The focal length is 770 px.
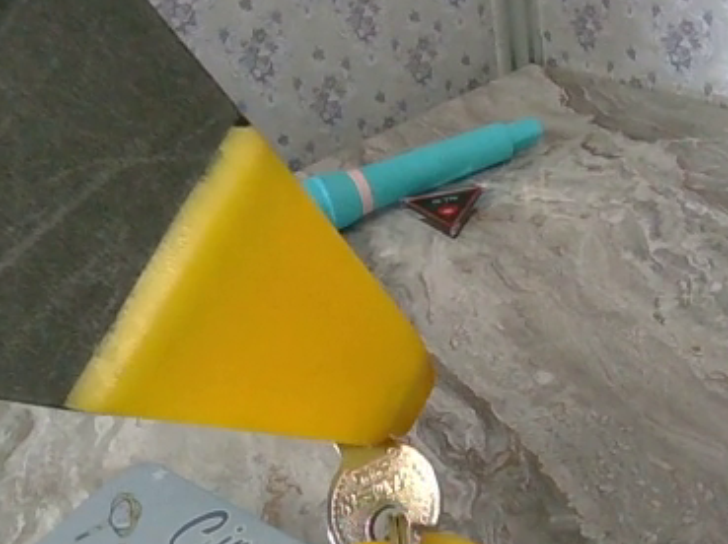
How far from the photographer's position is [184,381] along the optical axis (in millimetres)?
82

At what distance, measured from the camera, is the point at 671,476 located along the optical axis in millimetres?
350

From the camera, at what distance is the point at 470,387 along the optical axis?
0.427m

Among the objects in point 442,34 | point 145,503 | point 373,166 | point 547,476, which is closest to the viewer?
point 145,503

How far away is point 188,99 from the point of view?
0.083 metres

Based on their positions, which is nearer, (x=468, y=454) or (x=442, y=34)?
(x=468, y=454)

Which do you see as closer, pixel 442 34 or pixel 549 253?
pixel 549 253

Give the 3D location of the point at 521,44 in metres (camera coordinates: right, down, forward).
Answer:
(0.174, -0.250, 0.844)

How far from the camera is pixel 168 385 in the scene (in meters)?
0.081

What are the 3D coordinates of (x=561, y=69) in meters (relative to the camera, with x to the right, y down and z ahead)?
(0.203, -0.207, 0.785)

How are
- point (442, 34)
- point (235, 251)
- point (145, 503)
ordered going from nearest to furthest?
point (235, 251)
point (145, 503)
point (442, 34)

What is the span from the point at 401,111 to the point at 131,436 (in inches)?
19.08

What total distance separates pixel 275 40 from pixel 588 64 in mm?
329

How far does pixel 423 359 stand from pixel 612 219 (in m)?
0.473

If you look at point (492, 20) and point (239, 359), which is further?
point (492, 20)

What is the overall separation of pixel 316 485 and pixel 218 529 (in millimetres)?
112

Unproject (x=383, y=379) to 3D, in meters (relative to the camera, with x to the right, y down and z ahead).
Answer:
(0.003, 0.013, 0.096)

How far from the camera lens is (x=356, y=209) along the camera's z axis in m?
0.585

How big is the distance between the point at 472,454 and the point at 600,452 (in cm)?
6.3

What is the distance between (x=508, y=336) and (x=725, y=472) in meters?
0.149

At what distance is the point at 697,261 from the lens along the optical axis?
1.570ft

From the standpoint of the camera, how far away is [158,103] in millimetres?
83

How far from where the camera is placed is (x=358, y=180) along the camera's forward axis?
0.587 metres
